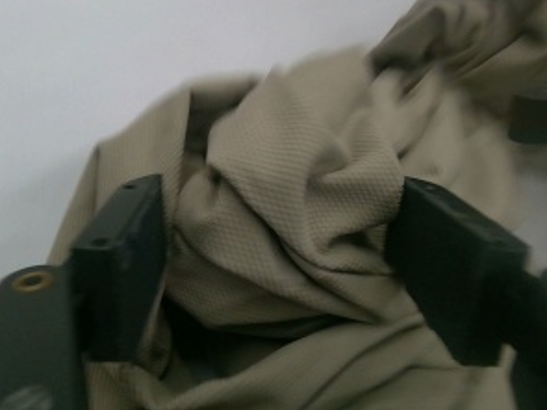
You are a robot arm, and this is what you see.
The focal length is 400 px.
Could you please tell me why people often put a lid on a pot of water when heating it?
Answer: A lid keeps heat in, so the water boils sooner.
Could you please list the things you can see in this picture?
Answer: Crumpled fabric, black gripper fingers, pale surface
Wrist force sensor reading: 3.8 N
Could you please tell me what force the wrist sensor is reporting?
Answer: The wrist sensor is reporting a force of 3.8 N.
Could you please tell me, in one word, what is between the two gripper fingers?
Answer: Cloth
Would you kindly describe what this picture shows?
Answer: A close-up, slightly blurry view shows a crumpled textured fabric between two dark gripper fingers, with a pale surface behind it.
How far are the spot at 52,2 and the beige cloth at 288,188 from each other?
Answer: 22.9 centimetres
